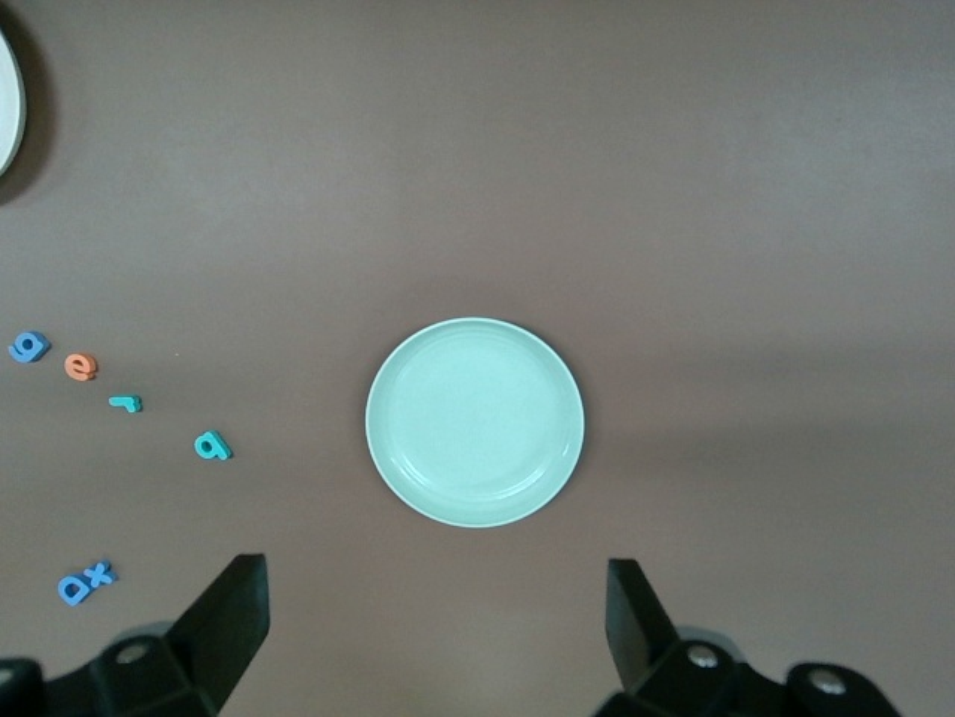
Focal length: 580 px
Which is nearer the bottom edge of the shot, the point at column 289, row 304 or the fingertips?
the fingertips
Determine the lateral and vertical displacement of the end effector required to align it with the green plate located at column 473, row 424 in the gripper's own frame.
0.7 cm to the right, 4.4 cm down
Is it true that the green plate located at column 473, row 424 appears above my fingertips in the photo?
yes
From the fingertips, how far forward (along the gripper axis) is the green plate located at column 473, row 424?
37.7 cm
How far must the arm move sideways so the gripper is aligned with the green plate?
0.7 cm to the right
